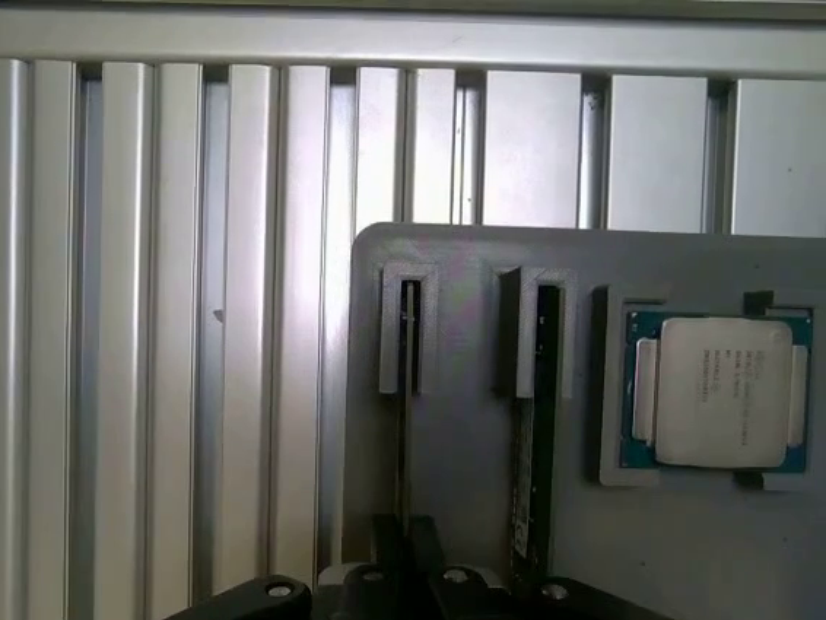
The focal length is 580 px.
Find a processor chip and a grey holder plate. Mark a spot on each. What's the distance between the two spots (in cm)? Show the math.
Processor chip: at (718, 391), depth: about 15.8 cm
Grey holder plate: at (460, 469), depth: about 17.2 cm
Offset across the image: about 7.3 cm
Depth offset = 17.2 - 15.8 = 1.4 cm
Total distance = sqrt(offset across the image^2 + depth offset^2) = sqrt(7.3^2 + 1.4^2) = 7.4 cm
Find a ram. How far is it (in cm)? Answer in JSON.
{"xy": [407, 394], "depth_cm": 15.5}
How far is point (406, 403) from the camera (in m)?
0.161
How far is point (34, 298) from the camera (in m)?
0.184
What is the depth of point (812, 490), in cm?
17.1
